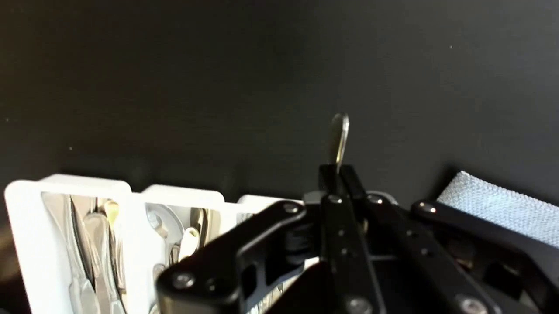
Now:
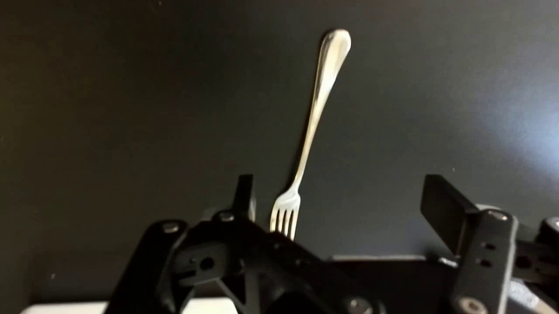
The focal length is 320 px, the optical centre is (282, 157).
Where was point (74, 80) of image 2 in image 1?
out of view
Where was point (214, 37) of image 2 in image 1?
out of view
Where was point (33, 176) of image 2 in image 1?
[50, 51]
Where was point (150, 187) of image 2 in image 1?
[137, 64]
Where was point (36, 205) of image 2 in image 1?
[55, 77]
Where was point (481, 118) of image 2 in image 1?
out of view
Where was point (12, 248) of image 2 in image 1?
[43, 117]
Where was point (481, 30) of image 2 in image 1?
out of view
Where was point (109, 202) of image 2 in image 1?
[106, 77]
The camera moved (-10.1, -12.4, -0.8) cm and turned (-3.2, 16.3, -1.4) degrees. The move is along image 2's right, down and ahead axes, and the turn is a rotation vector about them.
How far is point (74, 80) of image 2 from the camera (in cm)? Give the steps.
Same point in image 1: out of view, so can't triangulate
Depth ≈ 19.3 cm
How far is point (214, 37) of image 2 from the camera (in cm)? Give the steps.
Same point in image 1: out of view, so can't triangulate
Depth ≈ 20.4 cm
